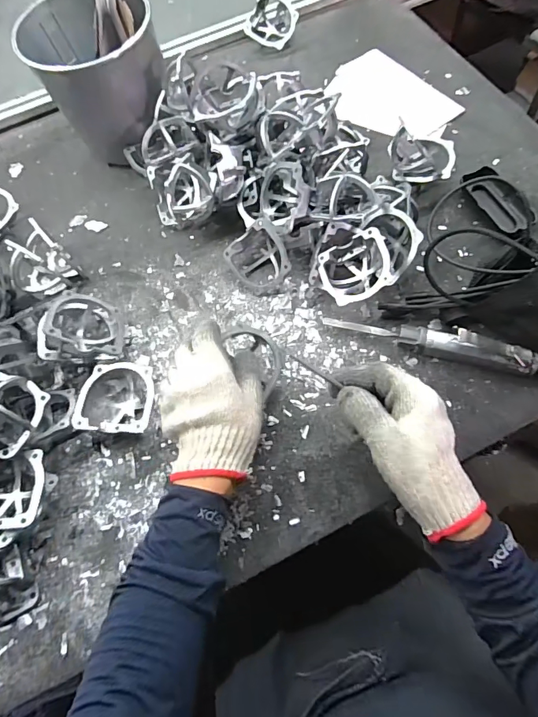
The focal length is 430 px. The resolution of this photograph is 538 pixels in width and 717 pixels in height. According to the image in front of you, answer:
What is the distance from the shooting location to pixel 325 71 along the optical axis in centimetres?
70.5

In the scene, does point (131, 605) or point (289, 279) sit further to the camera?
point (289, 279)

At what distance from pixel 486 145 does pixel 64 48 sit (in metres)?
0.651

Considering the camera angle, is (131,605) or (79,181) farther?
(79,181)

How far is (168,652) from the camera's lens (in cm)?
34.5

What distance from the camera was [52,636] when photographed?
455mm

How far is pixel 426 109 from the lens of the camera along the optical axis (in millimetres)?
659

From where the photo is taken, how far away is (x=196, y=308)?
1.877 feet

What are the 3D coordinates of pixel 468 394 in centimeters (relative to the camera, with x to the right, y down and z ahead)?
(23.2, 4.0, 48.4)

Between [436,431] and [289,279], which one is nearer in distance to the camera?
[436,431]

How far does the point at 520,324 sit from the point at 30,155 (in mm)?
804

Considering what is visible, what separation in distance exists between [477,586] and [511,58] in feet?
5.085

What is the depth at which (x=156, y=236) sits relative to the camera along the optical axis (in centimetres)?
62.6

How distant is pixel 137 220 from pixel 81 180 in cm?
14.5

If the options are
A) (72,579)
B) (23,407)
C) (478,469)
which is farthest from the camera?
(478,469)

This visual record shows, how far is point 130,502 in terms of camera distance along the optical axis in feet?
1.615

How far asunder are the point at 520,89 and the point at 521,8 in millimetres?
227

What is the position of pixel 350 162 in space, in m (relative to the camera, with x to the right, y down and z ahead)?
(0.124, -0.297, 0.616)

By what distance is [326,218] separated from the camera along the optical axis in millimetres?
510

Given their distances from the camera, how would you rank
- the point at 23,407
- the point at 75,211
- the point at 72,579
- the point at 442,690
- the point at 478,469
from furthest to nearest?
the point at 478,469 → the point at 75,211 → the point at 23,407 → the point at 72,579 → the point at 442,690

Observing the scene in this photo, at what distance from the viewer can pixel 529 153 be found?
598 millimetres

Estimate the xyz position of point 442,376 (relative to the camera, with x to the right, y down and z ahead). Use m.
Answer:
(0.206, 0.019, 0.494)

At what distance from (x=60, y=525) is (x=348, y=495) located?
0.315 meters
